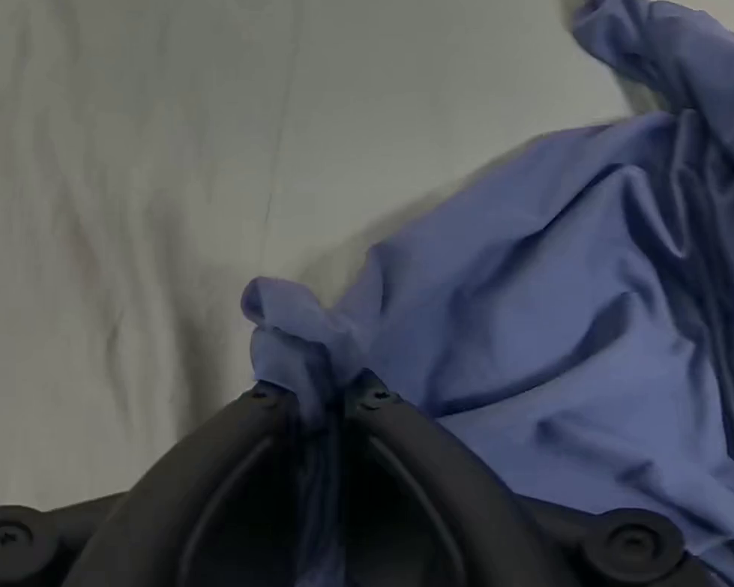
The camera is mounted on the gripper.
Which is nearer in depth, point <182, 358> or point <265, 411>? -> Point <265, 411>
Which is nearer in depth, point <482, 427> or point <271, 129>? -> Point <482, 427>
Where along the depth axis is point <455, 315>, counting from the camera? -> 14.3 centimeters
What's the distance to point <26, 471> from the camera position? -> 11.6 centimeters
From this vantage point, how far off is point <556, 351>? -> 14.4 centimeters
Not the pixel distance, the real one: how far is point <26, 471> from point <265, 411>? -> 11.4 centimeters
